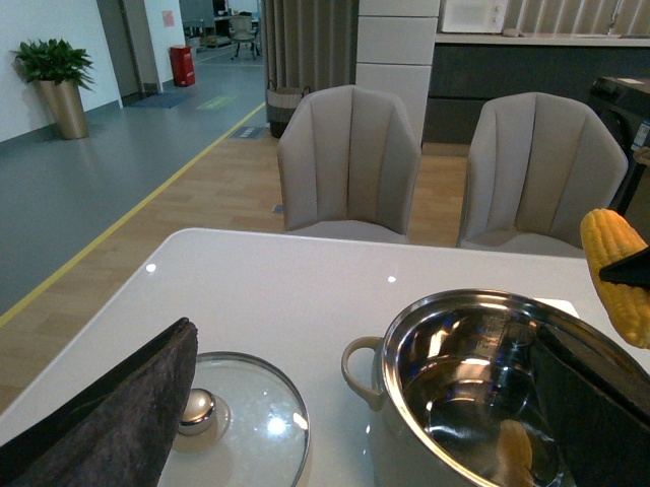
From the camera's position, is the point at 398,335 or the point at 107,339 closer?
the point at 398,335

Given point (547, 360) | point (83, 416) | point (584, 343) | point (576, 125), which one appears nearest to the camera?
point (83, 416)

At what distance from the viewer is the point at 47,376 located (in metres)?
0.538

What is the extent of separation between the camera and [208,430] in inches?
16.74

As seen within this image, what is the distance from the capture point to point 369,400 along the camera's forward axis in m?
0.363

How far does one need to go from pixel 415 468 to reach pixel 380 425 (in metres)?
0.067

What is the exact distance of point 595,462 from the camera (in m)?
0.079

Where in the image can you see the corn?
[607,239]

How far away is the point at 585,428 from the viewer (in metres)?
0.081

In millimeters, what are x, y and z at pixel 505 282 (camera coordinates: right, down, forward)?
(328, 57, 733)

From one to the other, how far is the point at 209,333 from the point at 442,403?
0.349m

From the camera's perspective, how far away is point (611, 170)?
1284 mm

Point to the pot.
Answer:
(407, 335)

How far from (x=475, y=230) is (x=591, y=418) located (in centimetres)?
145.1

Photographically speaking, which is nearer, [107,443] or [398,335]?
[107,443]

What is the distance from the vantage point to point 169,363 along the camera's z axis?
0.084 m

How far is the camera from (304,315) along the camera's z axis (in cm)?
65.2

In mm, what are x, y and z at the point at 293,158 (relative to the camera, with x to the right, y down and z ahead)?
(-107, -315, 1387)

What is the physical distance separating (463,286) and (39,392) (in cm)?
65.8
